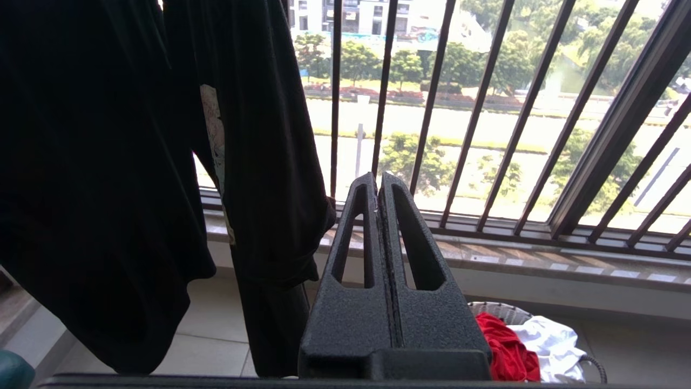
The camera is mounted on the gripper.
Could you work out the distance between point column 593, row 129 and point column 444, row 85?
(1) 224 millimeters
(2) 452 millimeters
2

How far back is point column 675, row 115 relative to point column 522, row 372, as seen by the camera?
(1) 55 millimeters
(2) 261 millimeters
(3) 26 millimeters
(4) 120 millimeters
4

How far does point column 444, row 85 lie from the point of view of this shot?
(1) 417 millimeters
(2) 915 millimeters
2

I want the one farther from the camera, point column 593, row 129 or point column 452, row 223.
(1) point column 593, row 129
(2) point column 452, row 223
2

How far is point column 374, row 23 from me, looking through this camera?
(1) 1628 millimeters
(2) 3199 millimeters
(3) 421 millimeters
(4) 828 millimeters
4

